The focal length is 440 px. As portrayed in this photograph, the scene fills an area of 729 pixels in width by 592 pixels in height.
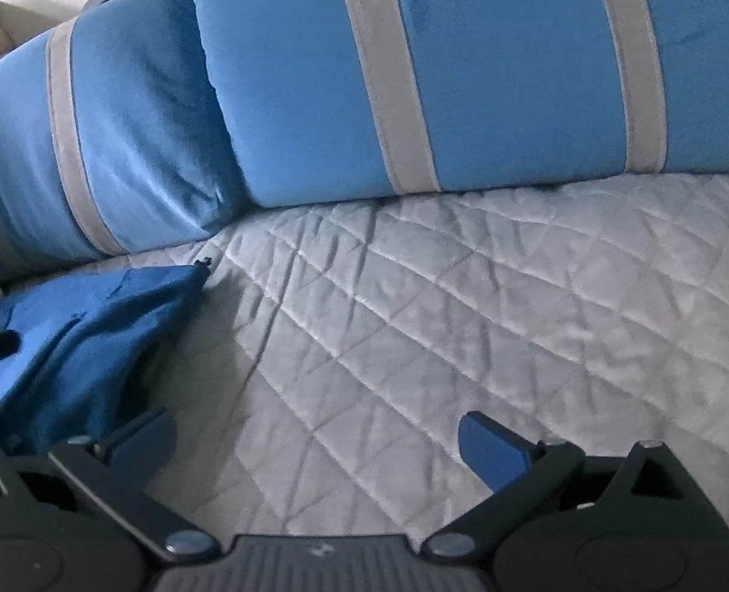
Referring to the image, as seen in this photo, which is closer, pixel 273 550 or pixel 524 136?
pixel 273 550

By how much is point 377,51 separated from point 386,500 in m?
0.34

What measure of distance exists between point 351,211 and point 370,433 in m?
0.24

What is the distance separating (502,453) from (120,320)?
1.003 ft

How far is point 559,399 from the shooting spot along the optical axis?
0.23 metres

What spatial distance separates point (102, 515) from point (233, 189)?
0.43 m

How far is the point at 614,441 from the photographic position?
0.20m

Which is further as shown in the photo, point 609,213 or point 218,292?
point 218,292

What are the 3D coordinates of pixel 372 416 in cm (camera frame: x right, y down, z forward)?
(0.5, 7.1, 25.6)

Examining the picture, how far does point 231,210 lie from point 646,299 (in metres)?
0.40

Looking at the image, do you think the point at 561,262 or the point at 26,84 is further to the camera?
the point at 26,84

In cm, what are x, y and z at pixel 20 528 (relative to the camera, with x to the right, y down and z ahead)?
(-5.0, 3.5, 4.4)

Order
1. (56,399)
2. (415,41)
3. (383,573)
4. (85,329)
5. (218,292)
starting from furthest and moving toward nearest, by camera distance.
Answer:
1. (218,292)
2. (415,41)
3. (85,329)
4. (56,399)
5. (383,573)

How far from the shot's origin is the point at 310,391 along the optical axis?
28.5cm

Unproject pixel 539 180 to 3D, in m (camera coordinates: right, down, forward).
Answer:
(0.158, -0.103, 0.369)

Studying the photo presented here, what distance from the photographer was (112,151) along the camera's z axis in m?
0.42

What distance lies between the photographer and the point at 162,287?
34.5 centimetres

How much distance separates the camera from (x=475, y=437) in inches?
4.77

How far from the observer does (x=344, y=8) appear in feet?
1.07

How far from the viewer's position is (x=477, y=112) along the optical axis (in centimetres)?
34.4

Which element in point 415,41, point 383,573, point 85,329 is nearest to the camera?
point 383,573

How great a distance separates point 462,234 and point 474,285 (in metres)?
0.06

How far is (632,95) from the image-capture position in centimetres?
29.9
